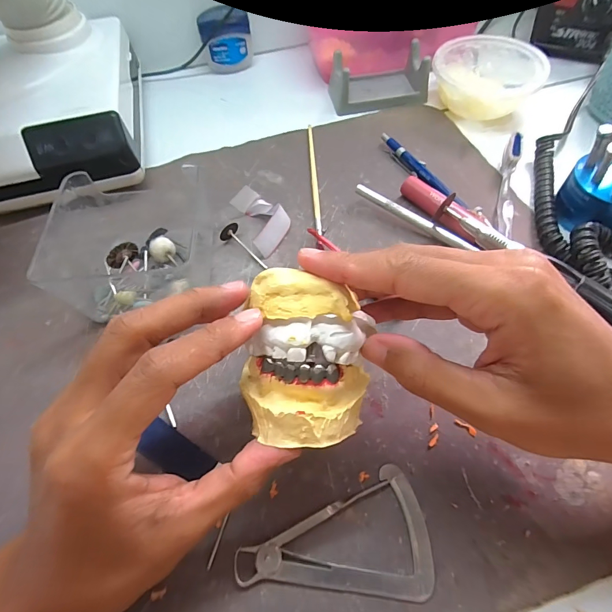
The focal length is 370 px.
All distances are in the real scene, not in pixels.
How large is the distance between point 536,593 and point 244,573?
14.3 cm

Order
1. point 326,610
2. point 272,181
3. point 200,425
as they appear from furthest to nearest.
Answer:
point 272,181 > point 200,425 > point 326,610

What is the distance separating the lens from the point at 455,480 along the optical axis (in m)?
0.207

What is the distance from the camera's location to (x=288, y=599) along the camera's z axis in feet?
0.600

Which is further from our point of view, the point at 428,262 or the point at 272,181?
the point at 272,181

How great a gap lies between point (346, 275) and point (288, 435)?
0.071 metres

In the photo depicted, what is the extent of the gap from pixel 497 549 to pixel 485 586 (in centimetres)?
1.8

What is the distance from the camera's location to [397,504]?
201 mm

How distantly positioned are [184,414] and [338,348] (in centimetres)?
12.6

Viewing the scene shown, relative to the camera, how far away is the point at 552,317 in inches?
5.08

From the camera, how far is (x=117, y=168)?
0.305 m

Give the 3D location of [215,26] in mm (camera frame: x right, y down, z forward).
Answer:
(-99, -303, 402)

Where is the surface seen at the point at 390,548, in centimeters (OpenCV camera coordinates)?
(4.4, 12.6, 19.2)

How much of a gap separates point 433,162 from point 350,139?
8.2cm

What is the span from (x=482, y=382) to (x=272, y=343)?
0.281 ft

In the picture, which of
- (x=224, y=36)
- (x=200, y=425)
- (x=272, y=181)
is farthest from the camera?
(x=224, y=36)

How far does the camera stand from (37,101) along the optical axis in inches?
12.43

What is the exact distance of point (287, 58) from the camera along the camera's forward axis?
1.468 ft

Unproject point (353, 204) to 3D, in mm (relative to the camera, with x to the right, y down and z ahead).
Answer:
(41, -88, 319)

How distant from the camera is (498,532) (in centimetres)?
19.4

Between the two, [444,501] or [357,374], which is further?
[444,501]

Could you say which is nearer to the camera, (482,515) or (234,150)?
(482,515)

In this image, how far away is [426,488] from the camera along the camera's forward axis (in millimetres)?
205
